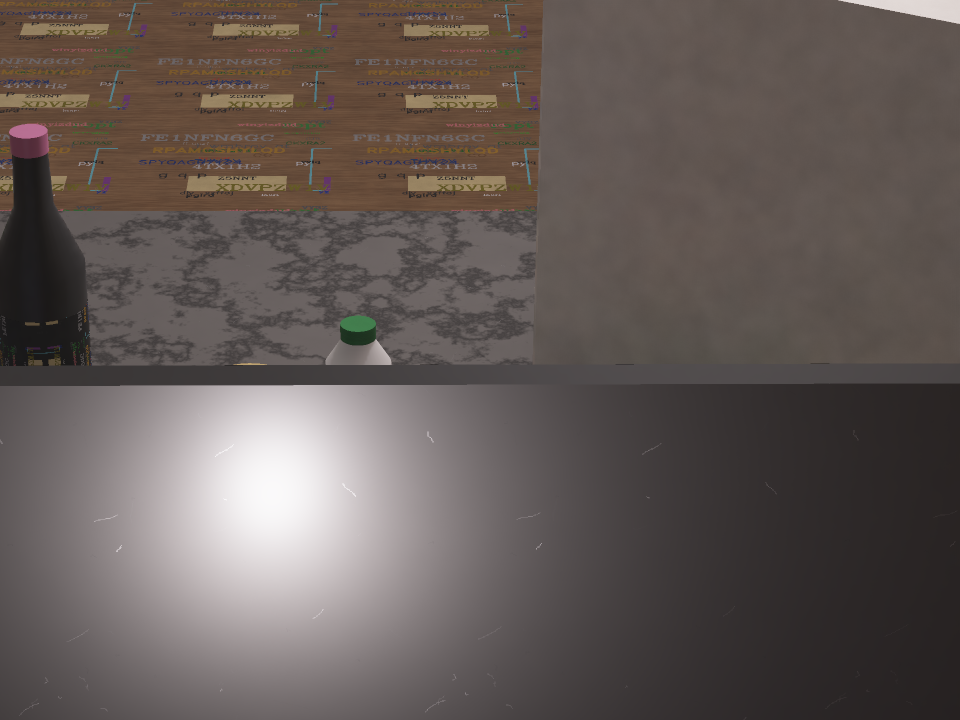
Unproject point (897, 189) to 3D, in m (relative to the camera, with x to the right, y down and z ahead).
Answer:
(0.310, -0.127, 1.838)

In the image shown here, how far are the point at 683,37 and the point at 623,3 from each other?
55 millimetres

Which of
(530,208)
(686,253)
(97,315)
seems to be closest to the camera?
(686,253)

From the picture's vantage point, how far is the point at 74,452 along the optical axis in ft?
3.811

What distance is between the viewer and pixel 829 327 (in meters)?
1.916

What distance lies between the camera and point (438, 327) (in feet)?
7.649

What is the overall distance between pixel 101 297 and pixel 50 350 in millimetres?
368

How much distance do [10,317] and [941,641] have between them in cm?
99.8

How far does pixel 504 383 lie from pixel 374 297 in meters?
1.239

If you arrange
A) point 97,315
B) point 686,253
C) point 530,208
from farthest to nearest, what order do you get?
point 530,208 → point 97,315 → point 686,253

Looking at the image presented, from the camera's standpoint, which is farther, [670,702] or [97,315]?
[97,315]

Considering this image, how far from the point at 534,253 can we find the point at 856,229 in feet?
2.138

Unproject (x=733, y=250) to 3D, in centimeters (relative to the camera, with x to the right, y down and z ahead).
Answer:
(19.8, -8.5, 193.2)

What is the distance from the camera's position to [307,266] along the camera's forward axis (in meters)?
2.444

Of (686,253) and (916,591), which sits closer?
(916,591)

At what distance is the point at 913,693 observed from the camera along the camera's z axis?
124.4 centimetres

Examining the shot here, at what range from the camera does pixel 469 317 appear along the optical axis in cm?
235.1

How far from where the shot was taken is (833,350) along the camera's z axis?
6.308 ft

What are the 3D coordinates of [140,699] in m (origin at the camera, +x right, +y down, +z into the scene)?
(-0.169, 0.169, 1.229)

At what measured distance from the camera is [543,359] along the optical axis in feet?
6.786

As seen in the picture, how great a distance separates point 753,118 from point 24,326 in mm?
609

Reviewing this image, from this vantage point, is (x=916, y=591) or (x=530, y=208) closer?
(x=916, y=591)

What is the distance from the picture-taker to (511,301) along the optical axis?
7.817 ft
